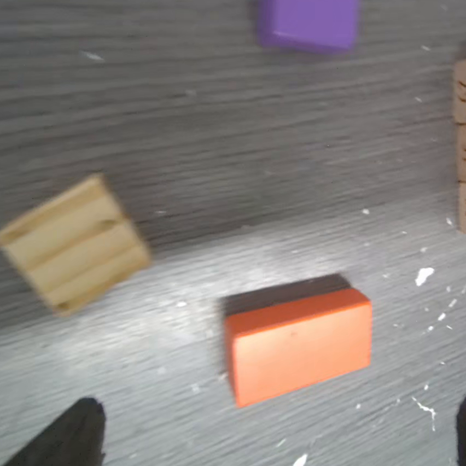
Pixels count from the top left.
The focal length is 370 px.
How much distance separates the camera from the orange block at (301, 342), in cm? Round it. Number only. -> 14
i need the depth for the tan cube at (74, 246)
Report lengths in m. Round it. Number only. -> 0.11
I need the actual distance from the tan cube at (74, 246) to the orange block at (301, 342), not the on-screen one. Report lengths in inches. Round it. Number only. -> 3
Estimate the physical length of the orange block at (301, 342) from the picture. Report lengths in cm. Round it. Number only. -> 6
